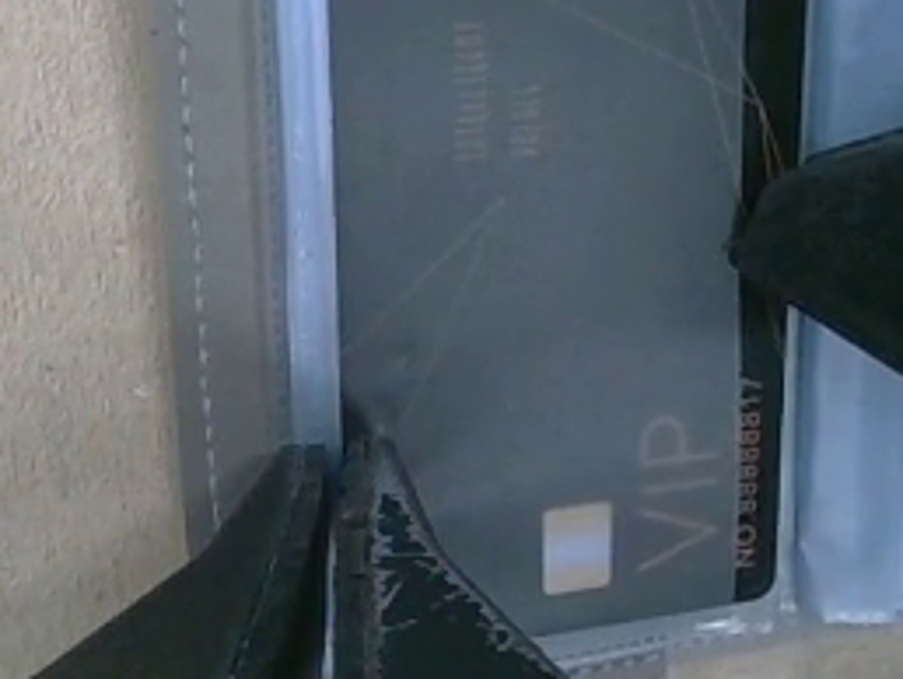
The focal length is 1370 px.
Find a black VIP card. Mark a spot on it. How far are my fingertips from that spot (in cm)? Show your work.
Where the fingertips would meet: pixel (334, 472), depth: about 14.8 cm
Black VIP card: pixel (568, 75), depth: about 15.0 cm
Ahead = object depth - fingertip depth = 15.0 - 14.8 = 0.2 cm
Right of the fingertips: about 2.6 cm
Down from the fingertips: about -4.3 cm
Total distance = sqrt(ahead^2 + right^2 + down^2) = sqrt(0.2^2 + 2.6^2 + (-4.3)^2) = 5.0 cm
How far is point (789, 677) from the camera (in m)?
0.181
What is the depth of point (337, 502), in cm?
12.3
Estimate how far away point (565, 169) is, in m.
0.152
